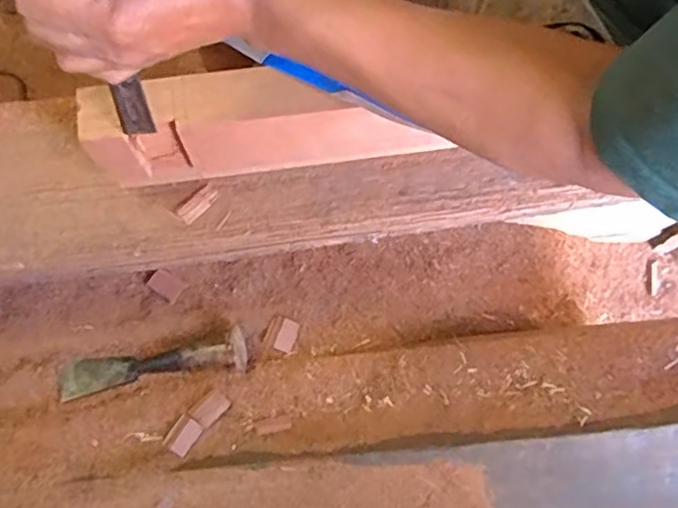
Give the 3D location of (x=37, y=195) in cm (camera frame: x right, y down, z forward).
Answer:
(-32.6, -6.3, 65.2)

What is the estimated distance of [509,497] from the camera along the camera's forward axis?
2.423 feet

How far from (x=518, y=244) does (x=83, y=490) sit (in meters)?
0.70

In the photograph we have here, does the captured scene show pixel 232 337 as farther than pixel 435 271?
No

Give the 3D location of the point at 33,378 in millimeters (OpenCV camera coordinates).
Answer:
(-395, 161, 779)

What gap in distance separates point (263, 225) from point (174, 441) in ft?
0.97

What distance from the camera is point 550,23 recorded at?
1.261ft

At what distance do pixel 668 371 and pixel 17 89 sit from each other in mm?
1491

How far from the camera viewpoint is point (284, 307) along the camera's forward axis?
841 millimetres

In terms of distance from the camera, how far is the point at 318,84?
1.811 feet

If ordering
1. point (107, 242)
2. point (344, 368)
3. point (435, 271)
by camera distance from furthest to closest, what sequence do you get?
point (435, 271), point (344, 368), point (107, 242)

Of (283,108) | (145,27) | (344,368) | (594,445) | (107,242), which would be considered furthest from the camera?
(344,368)

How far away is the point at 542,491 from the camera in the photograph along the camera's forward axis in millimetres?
740

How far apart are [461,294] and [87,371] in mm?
529

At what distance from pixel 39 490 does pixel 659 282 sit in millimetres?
1093

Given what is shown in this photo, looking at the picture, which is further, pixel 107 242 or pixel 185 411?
pixel 185 411

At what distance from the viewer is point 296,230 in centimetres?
65.7

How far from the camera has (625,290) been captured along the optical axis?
1.12 metres

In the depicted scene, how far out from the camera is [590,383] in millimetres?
762

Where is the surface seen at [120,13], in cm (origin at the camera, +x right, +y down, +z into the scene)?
(-11.8, -13.0, 32.7)

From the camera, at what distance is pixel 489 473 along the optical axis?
0.73m

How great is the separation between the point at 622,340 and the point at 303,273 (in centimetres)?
44.3

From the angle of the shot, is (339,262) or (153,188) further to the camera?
(339,262)
